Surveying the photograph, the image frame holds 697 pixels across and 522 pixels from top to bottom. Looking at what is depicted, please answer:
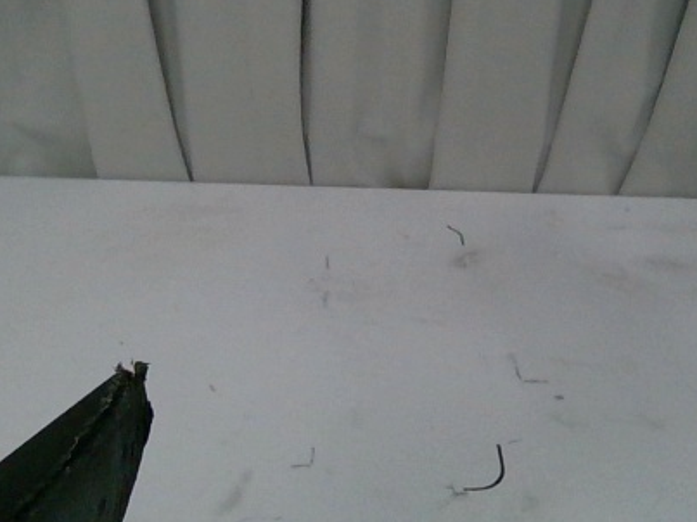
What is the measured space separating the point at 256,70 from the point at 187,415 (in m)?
0.315

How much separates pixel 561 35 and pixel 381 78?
0.527 ft

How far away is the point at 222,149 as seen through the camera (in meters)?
0.672

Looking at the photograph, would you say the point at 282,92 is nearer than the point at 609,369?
No

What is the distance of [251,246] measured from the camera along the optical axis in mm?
611

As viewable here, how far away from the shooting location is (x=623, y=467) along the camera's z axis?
1.359 feet

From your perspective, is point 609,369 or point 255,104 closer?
point 609,369

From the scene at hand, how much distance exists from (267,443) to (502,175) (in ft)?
1.265

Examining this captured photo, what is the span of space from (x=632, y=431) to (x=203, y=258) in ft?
1.178

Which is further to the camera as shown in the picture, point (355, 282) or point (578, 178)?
point (578, 178)

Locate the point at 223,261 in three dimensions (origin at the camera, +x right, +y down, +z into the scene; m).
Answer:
(-0.106, 0.000, 0.589)

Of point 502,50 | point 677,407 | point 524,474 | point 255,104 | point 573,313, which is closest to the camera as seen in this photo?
point 524,474

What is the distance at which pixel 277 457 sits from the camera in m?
0.416

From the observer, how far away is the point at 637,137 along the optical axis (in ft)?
2.154

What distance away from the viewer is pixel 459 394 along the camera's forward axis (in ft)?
1.516

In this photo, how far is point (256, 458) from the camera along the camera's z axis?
1.358ft

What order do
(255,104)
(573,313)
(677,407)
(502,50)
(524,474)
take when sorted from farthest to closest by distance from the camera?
(255,104) > (502,50) > (573,313) > (677,407) > (524,474)

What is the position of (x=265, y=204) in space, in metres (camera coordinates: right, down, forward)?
(-0.081, -0.055, 0.675)

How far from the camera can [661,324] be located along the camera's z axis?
1.747 ft

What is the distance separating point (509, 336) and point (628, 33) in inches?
11.29

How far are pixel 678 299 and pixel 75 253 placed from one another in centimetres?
50.7

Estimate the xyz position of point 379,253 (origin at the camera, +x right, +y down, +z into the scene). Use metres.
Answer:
(0.027, -0.007, 0.605)

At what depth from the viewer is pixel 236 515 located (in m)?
0.381
